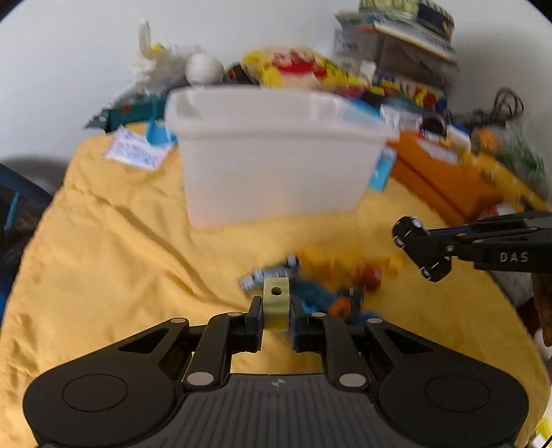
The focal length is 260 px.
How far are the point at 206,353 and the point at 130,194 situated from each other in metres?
0.324

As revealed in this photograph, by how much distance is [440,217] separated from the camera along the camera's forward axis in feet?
1.271

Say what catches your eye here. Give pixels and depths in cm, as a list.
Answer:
- yellow cloth [120, 258]: 23.6 cm
- white plastic bin [272, 165]: 26.2 cm
- pale green block [275, 303]: 13.1 cm
- orange box [445, 179]: 36.9 cm

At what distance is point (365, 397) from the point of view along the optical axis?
0.054 metres

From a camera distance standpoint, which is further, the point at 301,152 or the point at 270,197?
the point at 270,197

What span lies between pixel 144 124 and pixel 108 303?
0.394 metres

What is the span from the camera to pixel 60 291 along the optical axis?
0.194 metres

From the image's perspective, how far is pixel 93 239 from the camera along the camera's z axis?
24.5cm

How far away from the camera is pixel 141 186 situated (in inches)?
13.10

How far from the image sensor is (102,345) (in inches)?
6.71

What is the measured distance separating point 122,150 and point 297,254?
34.9 centimetres

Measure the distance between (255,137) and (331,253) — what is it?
155 millimetres

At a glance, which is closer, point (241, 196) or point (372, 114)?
point (241, 196)

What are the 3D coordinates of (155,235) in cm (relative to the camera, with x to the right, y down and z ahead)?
(-13.7, -1.0, 27.3)

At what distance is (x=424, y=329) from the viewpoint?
22.9 cm

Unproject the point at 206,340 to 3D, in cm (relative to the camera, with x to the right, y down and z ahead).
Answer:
(-2.3, 3.2, 7.9)

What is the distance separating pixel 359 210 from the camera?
1.224 feet

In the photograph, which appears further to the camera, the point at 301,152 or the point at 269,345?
the point at 301,152
